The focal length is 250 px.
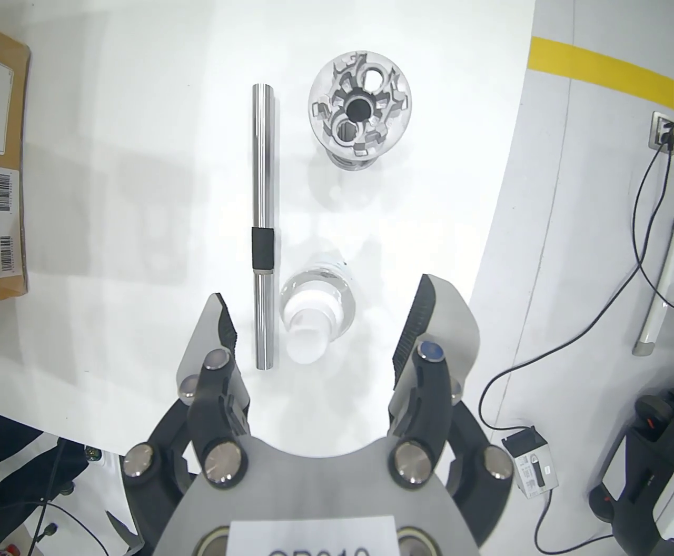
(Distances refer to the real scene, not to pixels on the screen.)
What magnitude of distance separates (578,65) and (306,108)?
1069mm

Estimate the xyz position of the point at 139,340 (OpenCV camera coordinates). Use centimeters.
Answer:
(-18.5, 6.6, 24.4)

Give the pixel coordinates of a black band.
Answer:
(263,249)

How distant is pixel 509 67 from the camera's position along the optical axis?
18.4cm

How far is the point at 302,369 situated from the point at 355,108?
21.3 centimetres

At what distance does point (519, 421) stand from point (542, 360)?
227 mm

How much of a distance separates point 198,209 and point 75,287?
0.153 m

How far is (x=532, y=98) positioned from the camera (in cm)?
70.5

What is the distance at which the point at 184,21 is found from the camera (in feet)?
0.612

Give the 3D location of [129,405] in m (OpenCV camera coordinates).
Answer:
(-0.209, 0.138, 0.258)

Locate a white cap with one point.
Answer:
[315,310]

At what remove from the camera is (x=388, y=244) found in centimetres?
21.5

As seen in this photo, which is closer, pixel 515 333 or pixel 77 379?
pixel 77 379

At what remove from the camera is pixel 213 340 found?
96 mm

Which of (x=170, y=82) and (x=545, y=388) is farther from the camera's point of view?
(x=545, y=388)

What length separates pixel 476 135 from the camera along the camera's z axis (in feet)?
0.640

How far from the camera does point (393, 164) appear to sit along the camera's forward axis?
0.202 metres

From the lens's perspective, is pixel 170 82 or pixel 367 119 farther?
pixel 170 82

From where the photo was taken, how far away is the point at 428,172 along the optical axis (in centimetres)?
20.2
